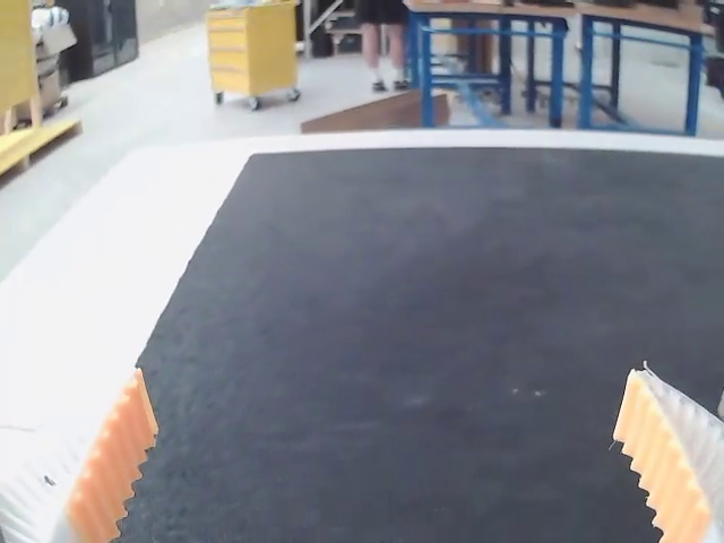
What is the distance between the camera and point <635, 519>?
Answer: 0.313m
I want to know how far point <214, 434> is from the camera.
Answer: 0.390m
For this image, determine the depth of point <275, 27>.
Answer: 4.133m
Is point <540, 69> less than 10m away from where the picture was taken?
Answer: yes
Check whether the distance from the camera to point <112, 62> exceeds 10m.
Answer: no
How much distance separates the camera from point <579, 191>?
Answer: 0.776m
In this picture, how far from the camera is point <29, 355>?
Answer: 0.487m
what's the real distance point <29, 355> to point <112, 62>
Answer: 7.411m
